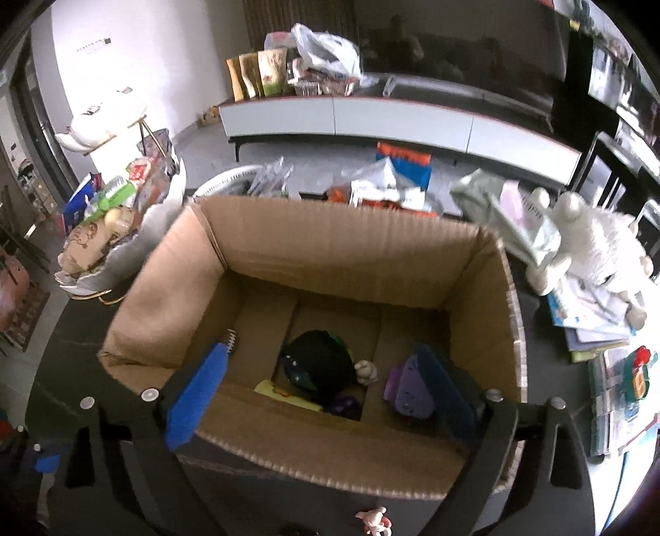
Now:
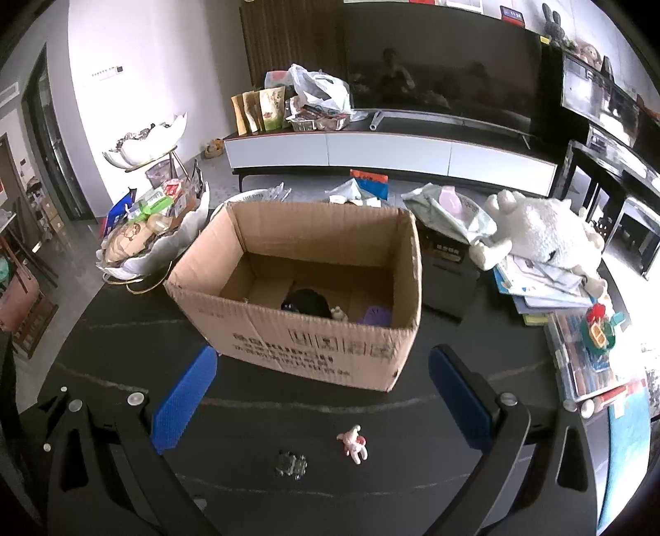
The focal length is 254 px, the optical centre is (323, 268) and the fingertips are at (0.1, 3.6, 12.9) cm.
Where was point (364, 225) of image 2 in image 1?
[421, 250]
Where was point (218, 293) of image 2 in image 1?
[188, 341]
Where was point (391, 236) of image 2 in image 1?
[461, 269]
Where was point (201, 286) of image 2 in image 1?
[158, 337]
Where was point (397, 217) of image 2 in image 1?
[475, 241]
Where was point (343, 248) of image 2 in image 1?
[382, 281]
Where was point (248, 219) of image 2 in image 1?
[227, 224]
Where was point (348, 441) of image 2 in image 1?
[370, 523]
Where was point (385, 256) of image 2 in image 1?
[444, 293]
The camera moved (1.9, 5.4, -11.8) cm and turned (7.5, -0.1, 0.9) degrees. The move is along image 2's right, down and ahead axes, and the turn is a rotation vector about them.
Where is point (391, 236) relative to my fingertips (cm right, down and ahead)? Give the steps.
Same point in image 1: (461, 269)
Lens distortion: too large to triangulate
Depth by eye ≈ 27.3 cm
Right of the camera ≈ 7.6 cm
Down from the camera ≈ -3.5 cm
From the fingertips = (right, down, depth) - fingertips = (7.6, -3.5, 27.3) - (0.1, 3.6, 12.9) = (7.5, -7.1, 14.4) cm
Would closing now pinch that exact spot? no
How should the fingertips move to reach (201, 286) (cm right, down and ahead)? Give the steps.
Same point in image 1: (158, 337)
Lens distortion: too large to triangulate
Depth by eye ≈ 26.6 cm
Right of the camera ≈ -13.9 cm
Down from the camera ≈ 2.1 cm
From the fingertips = (right, down, depth) - fingertips = (-13.9, 2.1, 26.6) - (0.1, 3.6, 12.9) = (-14.0, -1.5, 13.7) cm
Would closing now pinch that exact spot? no
